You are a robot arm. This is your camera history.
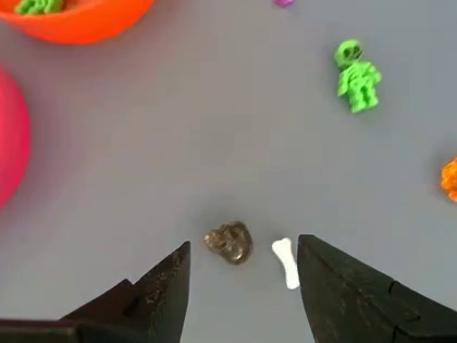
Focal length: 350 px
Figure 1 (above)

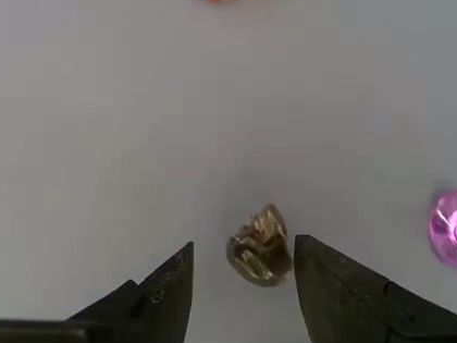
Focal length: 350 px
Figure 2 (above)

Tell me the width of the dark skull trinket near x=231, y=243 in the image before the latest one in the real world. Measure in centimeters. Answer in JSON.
{"answer_cm": 1.9}

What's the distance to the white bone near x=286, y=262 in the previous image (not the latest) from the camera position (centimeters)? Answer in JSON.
{"answer_cm": 17.6}

